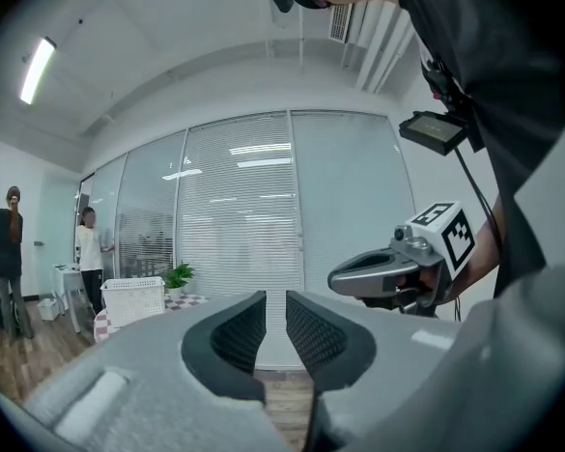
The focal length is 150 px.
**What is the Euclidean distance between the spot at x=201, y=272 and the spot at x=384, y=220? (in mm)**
approx 1656 mm

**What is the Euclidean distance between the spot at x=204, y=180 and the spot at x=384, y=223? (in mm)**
approx 1676 mm

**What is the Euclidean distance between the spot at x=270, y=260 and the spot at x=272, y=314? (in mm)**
approx 450 mm

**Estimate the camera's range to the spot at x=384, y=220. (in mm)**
Its depth is about 1126 mm.

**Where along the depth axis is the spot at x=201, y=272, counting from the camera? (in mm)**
That's 1139 mm.

